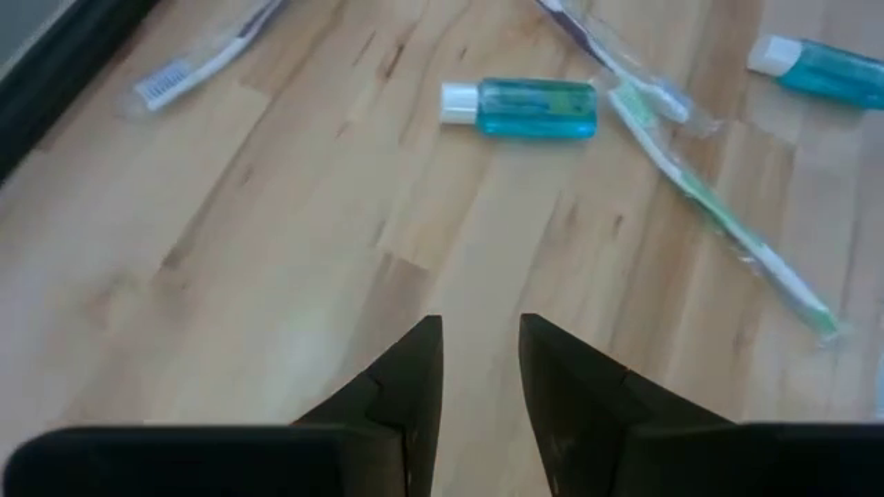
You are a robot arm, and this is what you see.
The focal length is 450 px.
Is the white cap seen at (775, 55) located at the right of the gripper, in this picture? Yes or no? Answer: yes
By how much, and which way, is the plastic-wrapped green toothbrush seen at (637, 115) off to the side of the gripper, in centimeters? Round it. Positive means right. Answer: 11
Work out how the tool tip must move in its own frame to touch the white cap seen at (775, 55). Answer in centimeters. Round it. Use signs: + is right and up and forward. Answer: (20, 8, 22)
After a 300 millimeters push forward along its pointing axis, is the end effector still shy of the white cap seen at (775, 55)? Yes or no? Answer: no
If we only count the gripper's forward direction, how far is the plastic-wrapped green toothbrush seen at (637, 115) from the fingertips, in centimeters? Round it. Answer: 18
